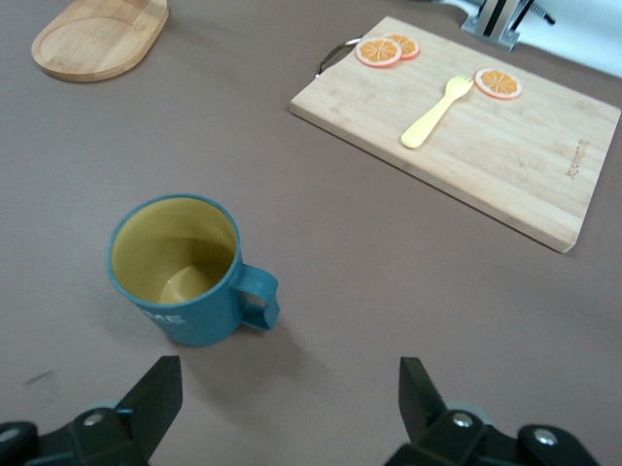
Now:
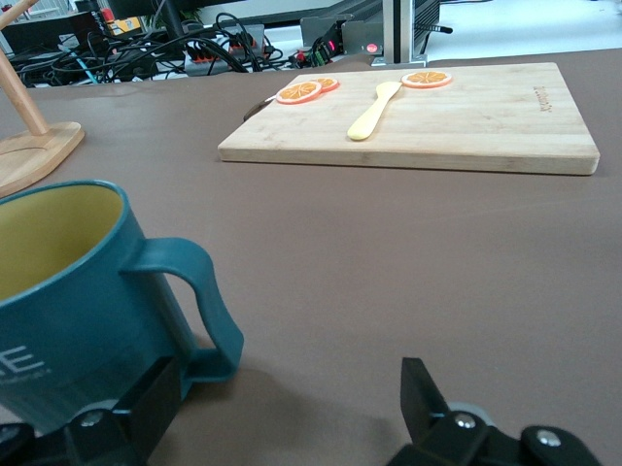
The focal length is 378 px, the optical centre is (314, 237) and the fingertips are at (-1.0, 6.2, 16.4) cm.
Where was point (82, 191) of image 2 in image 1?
[201, 207]
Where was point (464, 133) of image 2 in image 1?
[492, 175]
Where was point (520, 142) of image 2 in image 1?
[528, 205]
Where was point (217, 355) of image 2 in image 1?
[260, 313]
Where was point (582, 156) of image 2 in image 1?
[561, 240]
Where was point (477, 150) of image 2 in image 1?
[492, 201]
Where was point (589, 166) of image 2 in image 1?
[563, 248]
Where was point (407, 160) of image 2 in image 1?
[438, 183]
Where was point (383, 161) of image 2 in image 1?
[419, 175]
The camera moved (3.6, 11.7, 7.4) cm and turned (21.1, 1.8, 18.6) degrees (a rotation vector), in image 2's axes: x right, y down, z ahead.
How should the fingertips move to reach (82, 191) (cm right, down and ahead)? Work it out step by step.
Same point in image 1: (201, 207)
Lens distortion: small
With the camera's turn undone = (201, 207) rotated by (-21.1, -1.8, -18.6) degrees = (201, 391)
Parallax in y = 391 − 191 = 200 px
Pixels from centre = 391 − 237 = 154 px
Depth = (focal length × move down − pixels from centre × move ahead) / parallax = (378 × 11.7 − 154 × 7.4) / 200 = (4422.6 − 1139.6) / 200 = 3283 / 200 = 16.4 cm
Right of the camera = (x − centre x) × depth / focal length = (82 − 314) × 16.4 / 378 = -10.1 cm
Down from the camera = (y − centre y) × depth / focal length = (191 − 237) × 16.4 / 378 = -2.0 cm
From the fingertips = (right, down, depth) − fingertips = (-10.1, -2.0, 16.4) − (-1.0, 6.2, 16.4) = (-9.1, -8.2, 0.0) cm
Between the fingers? no
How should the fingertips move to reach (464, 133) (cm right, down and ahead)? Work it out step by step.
Same point in image 1: (492, 175)
Lens distortion: small
With the camera's turn undone = (492, 175) rotated by (-21.1, -1.8, -18.6) degrees = (469, 263)
Parallax in y = 263 − 133 = 130 px
Pixels from centre = 263 − 237 = 26 px
Depth = (focal length × move down − pixels from centre × move ahead) / parallax = (378 × 11.7 − 26 × 7.4) / 130 = (4422.6 − 192.4) / 130 = 4230.2 / 130 = 32.5 cm
Right of the camera = (x − centre x) × depth / focal length = (464 − 314) × 32.5 / 378 = 12.9 cm
Down from the camera = (y − centre y) × depth / focal length = (133 − 237) × 32.5 / 378 = -8.9 cm
From the fingertips = (right, down, depth) − fingertips = (12.9, -8.9, 32.5) − (-1.0, 6.2, 16.4) = (13.9, -15.1, 16.1) cm
Between the fingers? no
